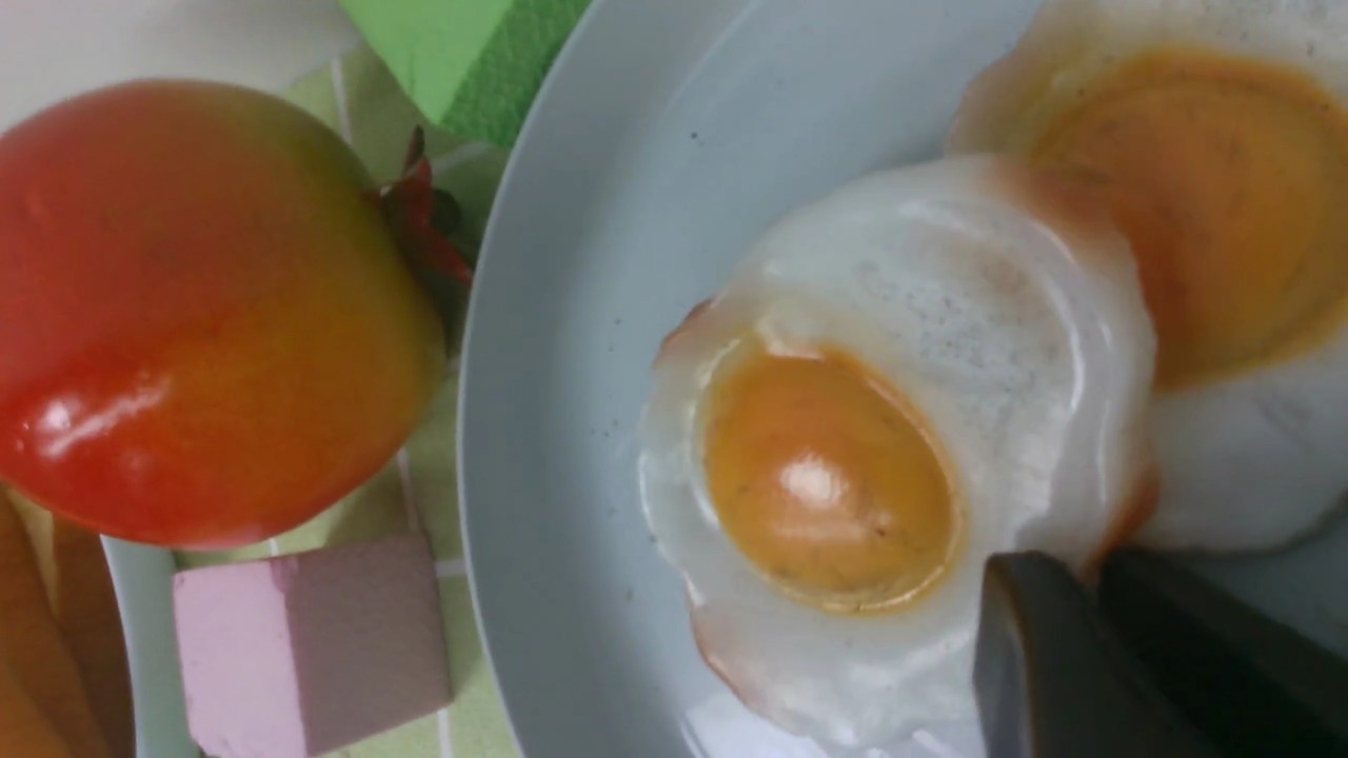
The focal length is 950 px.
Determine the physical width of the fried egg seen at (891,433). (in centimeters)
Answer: Something like 4.6 cm.
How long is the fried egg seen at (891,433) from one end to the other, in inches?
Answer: I'd guess 2.8 in.
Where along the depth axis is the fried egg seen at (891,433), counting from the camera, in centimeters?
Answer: 10.4 cm, roughly.
